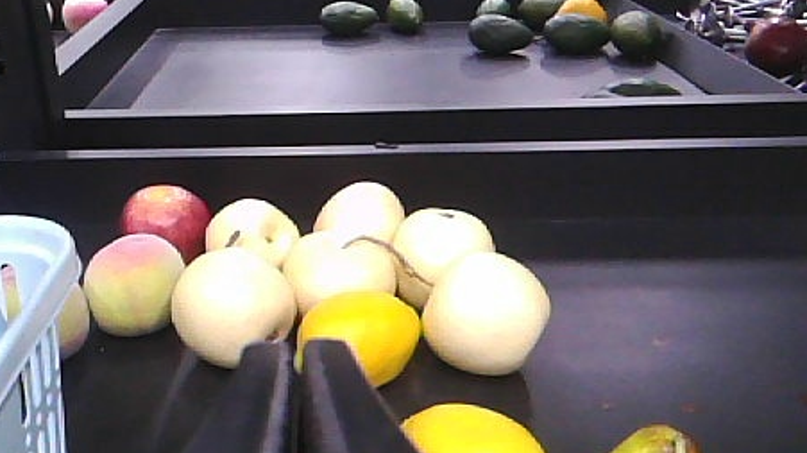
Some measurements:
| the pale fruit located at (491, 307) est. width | 73 mm |
